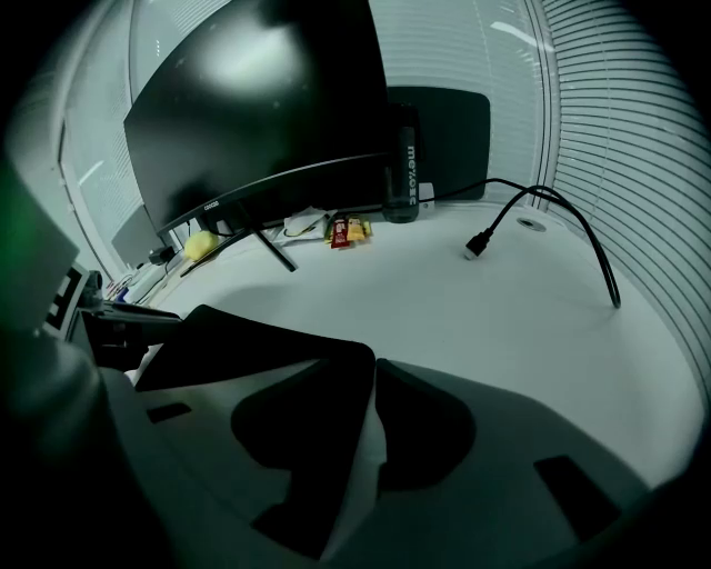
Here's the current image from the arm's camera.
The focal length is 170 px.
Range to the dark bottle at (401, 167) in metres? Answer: I'd estimate 0.234 m.
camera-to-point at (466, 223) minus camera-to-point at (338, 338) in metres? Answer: That's about 0.123 m.
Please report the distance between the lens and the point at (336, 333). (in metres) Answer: The depth is 0.149 m.
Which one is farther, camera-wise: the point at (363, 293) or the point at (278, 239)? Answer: The point at (278, 239), it's more distant.
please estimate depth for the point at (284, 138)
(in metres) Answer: 0.162 m.
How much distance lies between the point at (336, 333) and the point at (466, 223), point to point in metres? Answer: Just about 0.297 m.
